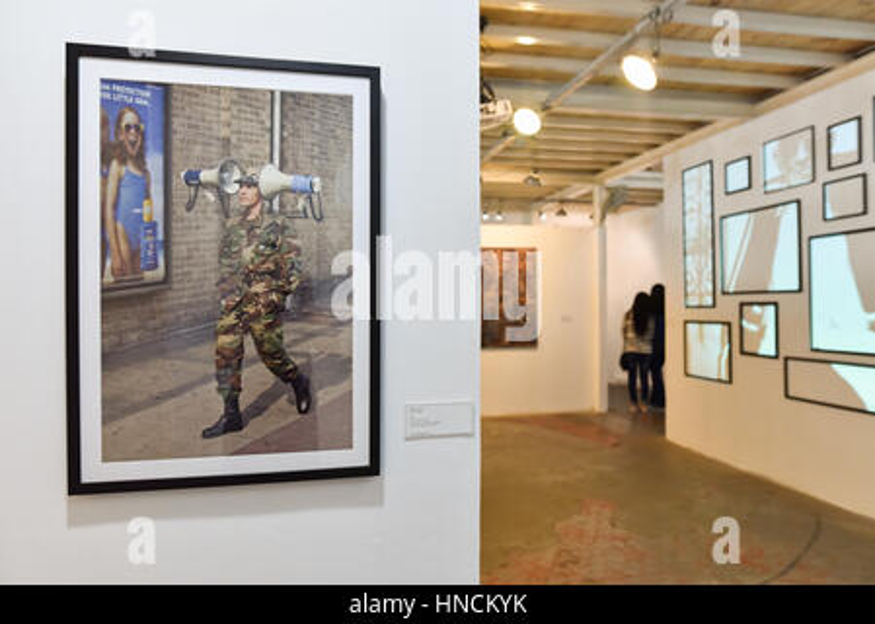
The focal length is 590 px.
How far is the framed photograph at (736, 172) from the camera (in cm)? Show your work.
Opposite edges: (737, 158), (737, 192)
True span ≈ 28.9 cm
Span in the image = 192 - 158 = 34 px
Depth = focal length · true span / span in the image = 590 · 28.9 / 34 = 501.5 cm
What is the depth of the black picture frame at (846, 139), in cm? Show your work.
Opposite edges: (844, 119), (844, 168)
True span ≈ 31.6 cm
Span in the image = 168 - 119 = 49 px
Depth = focal length · true span / span in the image = 590 · 31.6 / 49 = 380.5 cm
